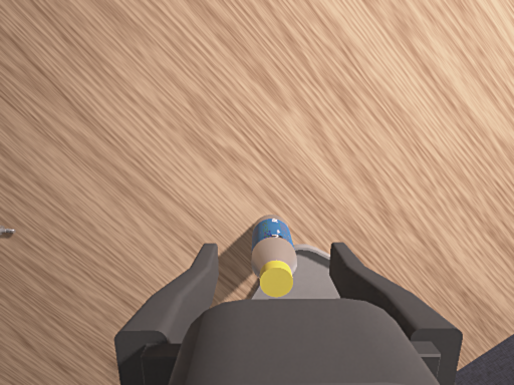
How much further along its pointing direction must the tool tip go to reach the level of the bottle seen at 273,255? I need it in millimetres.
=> I'd say 112 mm.
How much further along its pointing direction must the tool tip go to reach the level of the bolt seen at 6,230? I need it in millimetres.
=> I'd say 204 mm.
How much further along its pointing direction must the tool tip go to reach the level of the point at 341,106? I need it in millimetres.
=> I'd say 206 mm.
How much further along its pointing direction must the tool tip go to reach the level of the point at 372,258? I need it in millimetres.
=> I'd say 209 mm.
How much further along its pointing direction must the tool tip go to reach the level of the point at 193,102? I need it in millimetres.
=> I'd say 208 mm.
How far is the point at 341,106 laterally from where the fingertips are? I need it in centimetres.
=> Approximately 8.9 cm right.
